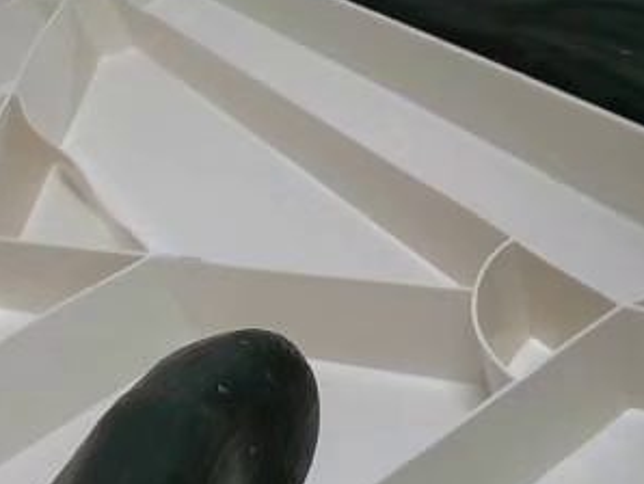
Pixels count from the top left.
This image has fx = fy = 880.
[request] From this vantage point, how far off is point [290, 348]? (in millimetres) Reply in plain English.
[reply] The scene depth at point [290, 348] is 102 mm.
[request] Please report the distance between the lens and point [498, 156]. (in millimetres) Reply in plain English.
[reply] Seen from the camera, point [498, 156] lies at a depth of 276 mm.
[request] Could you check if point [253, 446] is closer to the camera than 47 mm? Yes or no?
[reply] No.
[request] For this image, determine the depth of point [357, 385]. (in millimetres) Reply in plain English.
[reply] The z-distance from the camera to point [357, 385] is 209 mm.
